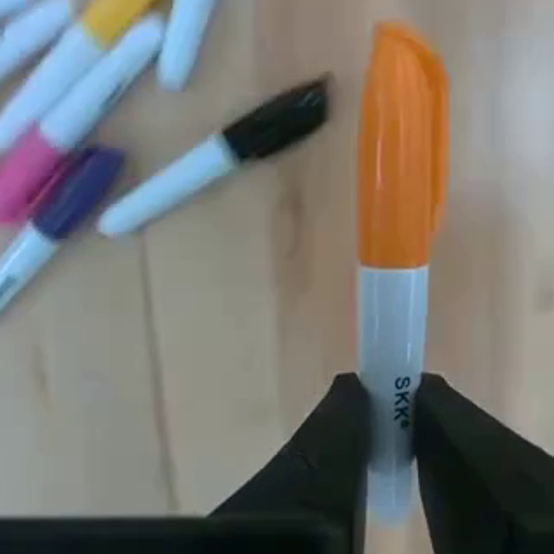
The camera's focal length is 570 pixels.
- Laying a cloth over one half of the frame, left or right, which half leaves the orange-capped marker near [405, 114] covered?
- right
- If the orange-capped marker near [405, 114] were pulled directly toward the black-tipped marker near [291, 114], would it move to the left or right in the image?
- left
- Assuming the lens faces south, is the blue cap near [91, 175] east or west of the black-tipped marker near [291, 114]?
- east
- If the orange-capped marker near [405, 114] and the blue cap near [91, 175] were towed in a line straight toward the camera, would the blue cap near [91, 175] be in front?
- no
